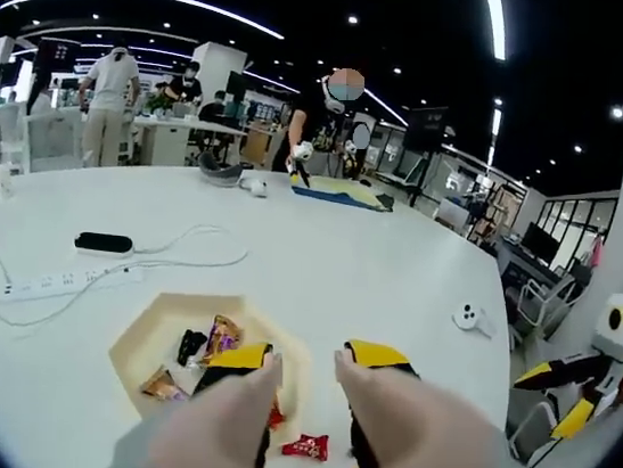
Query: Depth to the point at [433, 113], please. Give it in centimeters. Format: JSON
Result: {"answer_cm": 146.9}
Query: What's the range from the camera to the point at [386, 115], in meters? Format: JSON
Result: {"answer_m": 5.452}
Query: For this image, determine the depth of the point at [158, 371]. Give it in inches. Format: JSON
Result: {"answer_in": 6.8}
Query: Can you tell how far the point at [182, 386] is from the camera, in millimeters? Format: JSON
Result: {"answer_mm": 179}
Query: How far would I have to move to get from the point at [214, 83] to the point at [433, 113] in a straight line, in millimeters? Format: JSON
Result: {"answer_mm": 4806}
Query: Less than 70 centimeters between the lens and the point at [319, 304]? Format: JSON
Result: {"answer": true}
